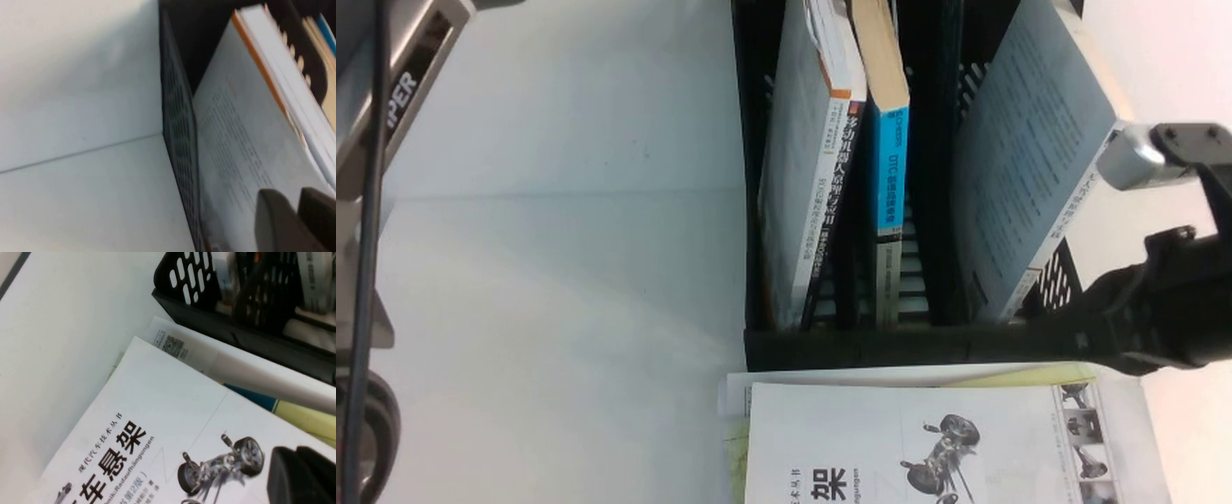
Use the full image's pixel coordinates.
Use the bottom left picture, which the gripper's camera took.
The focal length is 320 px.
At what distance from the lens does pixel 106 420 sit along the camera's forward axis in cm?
28.0

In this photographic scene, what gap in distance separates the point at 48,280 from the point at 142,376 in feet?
1.087

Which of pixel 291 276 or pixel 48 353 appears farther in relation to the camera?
pixel 48 353

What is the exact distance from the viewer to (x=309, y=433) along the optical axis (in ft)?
0.731

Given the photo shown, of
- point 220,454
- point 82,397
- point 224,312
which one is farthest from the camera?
point 82,397

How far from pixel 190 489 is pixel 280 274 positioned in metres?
0.202

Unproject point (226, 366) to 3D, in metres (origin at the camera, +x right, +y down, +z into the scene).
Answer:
(0.054, -0.017, 0.288)

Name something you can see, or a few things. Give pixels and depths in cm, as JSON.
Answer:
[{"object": "yellow cover", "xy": [309, 417], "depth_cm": 22.5}, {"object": "white sheet", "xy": [236, 370], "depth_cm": 28.2}]

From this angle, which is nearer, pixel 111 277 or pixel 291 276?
pixel 291 276

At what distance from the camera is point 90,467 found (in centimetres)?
27.1

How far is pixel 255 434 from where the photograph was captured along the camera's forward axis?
222mm

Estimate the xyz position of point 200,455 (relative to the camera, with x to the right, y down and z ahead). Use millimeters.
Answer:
(25, 52, 234)

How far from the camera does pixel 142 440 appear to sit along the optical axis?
0.259 metres

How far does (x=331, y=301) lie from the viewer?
0.943 feet

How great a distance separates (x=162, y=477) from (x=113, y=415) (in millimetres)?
71

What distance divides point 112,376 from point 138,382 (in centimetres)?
2.9

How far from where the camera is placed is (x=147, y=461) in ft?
0.823

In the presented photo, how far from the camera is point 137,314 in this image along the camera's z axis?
1.358 feet
